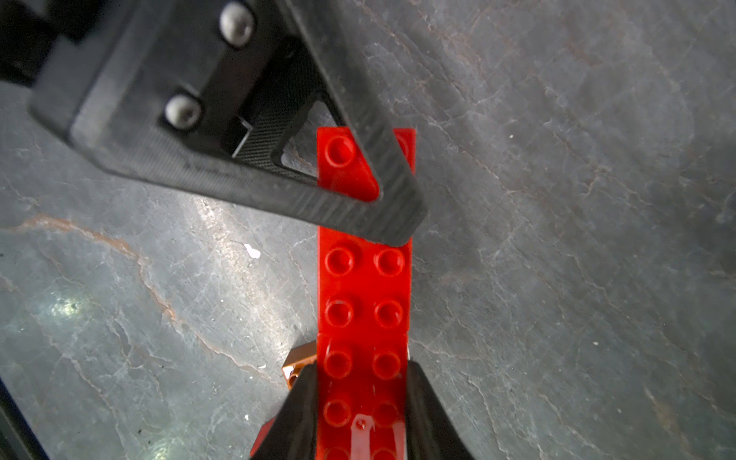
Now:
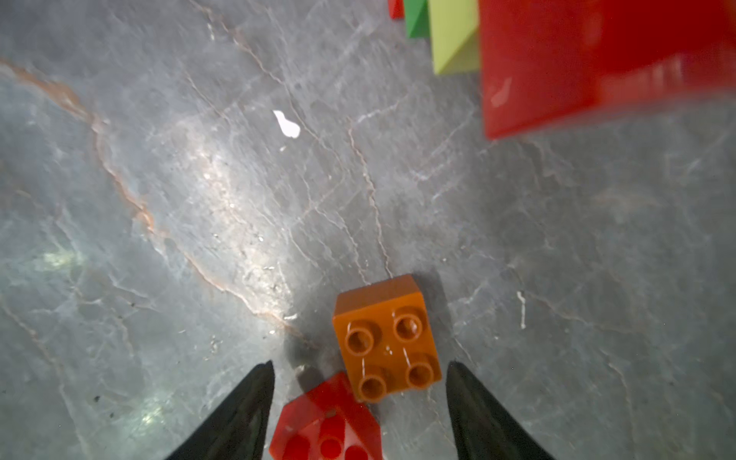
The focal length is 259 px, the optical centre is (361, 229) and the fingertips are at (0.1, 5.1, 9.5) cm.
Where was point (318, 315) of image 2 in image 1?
[278, 364]
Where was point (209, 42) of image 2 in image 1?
[205, 210]
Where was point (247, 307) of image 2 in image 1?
[234, 362]
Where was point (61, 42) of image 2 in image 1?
[120, 216]
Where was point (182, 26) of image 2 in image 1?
[189, 202]
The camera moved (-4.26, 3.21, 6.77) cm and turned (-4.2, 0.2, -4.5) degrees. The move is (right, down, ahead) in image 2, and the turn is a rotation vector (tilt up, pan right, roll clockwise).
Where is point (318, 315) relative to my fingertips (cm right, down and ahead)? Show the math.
Same point in image 1: (278, 364)
Lens distortion: small
Corrected for the turn = (278, 364) rotated by (4.2, -0.2, 4.5) degrees = (271, 334)
Parallax in x = 271 - 318 = -47 px
Pixels from centre = 271 - 361 = -90 px
Depth = (focal length * move right - pixels from centre * move ahead) / parallax = (259 * (-4.26) - (-90) * 6.77) / (-47) = (-1103.34 - (-609.3)) / (-47) = -494.04 / (-47) = 10.5 cm
Right of the camera ≈ -1.7 cm
Down from the camera ≈ 3.2 cm
From the fingertips = (right, down, depth) - fingertips = (-1.7, 3.2, 10.5) - (0.1, 5.1, 9.5) = (-1.8, -1.9, 1.0) cm
Between the fingers? no
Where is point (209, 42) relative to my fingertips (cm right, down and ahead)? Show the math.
Same point in image 1: (205, 210)
Lens distortion: small
Corrected for the turn = (205, 210) rotated by (4.2, -0.2, 4.5) degrees = (205, 178)
Parallax in y = 178 - 42 = 136 px
Pixels from centre = 178 - 229 = -51 px
Depth = (focal length * move down - pixels from centre * move ahead) / parallax = (259 * 3.21 - (-51) * 6.77) / 136 = (831.39 - (-345.27)) / 136 = 1176.66 / 136 = 8.7 cm
Right of the camera ≈ -5.1 cm
Down from the camera ≈ -5.9 cm
From the fingertips = (right, down, depth) - fingertips = (-5.1, -5.9, 8.7) - (0.1, 5.1, 9.5) = (-5.2, -11.0, -0.8) cm
Between the fingers? no
